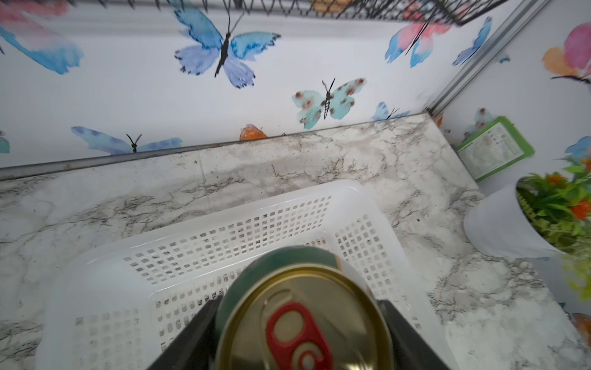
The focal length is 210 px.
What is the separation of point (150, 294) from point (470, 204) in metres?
0.605

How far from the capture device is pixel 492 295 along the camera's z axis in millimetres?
381

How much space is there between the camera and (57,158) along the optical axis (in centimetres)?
32.5

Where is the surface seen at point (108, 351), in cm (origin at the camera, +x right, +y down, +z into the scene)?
(-17.7, 14.7, 19.7)

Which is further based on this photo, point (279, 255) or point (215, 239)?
point (215, 239)

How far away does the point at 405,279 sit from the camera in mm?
245

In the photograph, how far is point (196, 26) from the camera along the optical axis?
25.2cm

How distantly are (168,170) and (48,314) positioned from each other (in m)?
0.216

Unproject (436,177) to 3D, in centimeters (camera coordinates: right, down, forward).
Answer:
(31.5, -1.5, 47.3)

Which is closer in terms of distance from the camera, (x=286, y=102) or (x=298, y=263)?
(x=298, y=263)

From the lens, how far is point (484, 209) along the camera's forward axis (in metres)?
0.385

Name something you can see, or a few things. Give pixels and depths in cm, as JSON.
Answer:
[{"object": "green-framed card", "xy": [493, 148], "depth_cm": 50.4}]

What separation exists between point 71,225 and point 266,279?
370mm

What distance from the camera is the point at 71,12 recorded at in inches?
8.29

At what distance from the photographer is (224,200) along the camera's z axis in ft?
1.140

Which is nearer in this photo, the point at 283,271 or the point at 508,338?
the point at 283,271

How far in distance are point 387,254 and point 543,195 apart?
0.949 ft

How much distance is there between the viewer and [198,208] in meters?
0.334
